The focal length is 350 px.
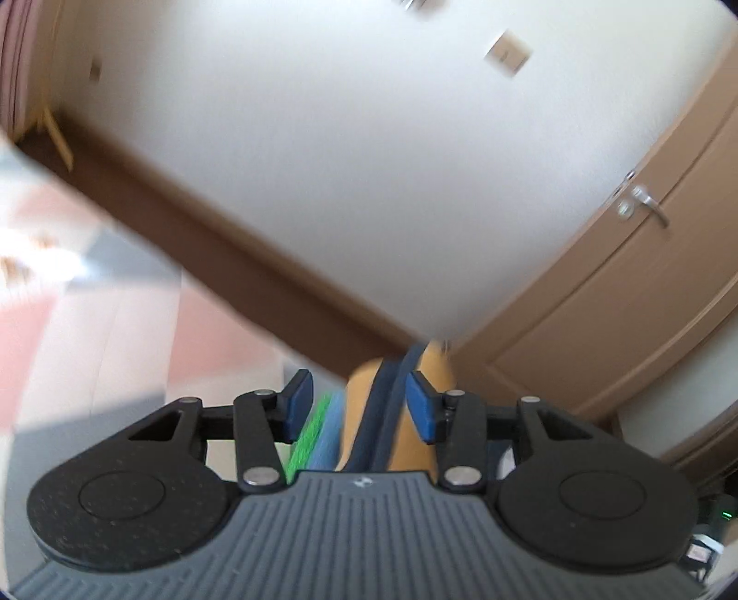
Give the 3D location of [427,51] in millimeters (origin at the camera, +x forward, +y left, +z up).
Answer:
(725, -157, 636)

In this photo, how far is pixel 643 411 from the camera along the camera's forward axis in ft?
4.378

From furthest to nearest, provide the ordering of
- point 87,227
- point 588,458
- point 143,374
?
point 87,227 → point 143,374 → point 588,458

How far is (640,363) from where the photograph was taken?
102.6 centimetres

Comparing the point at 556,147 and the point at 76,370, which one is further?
the point at 556,147

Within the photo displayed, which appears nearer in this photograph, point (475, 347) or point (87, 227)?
point (87, 227)

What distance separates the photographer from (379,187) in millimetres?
998

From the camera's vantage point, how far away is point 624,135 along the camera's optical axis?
0.715 meters

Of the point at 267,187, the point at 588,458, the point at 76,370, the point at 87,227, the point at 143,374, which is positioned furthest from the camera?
the point at 267,187

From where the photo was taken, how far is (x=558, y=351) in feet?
3.513

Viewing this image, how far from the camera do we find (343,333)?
1261 mm

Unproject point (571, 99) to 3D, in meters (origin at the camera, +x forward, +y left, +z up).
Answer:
(0.709, -0.561, 0.539)

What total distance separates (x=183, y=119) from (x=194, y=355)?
3.411ft

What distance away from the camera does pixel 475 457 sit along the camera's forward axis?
6.6cm

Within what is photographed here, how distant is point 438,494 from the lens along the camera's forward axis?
0.056m

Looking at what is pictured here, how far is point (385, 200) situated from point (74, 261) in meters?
0.882

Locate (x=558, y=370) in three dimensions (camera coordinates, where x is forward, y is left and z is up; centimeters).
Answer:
(112.2, -71.2, -27.8)

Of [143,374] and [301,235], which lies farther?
[301,235]

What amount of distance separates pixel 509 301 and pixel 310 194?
0.713 m

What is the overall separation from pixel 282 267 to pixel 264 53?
0.751m

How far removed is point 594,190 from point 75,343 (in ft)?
3.888

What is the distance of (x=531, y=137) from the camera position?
0.809 meters

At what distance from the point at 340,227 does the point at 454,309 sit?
498 mm
